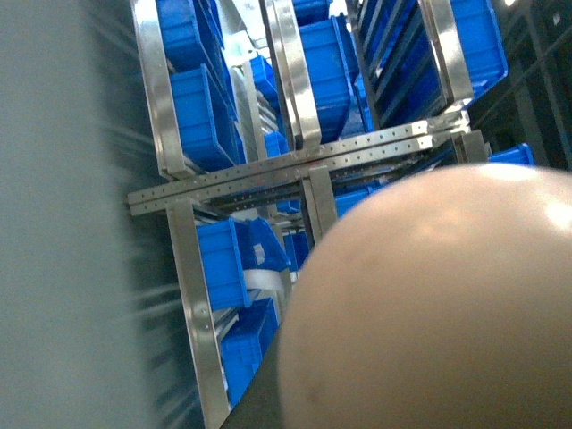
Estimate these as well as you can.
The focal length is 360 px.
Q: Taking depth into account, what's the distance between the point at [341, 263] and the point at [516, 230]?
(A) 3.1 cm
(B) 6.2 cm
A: A
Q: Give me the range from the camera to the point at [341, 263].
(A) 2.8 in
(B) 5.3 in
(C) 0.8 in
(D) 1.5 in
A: A
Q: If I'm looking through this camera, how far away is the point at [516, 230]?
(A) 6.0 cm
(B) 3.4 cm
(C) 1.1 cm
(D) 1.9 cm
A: A
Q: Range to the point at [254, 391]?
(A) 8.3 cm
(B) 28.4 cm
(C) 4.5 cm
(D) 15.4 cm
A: A
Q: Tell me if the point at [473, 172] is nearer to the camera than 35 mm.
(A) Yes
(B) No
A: B
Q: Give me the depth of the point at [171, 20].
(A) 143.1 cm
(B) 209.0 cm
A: A
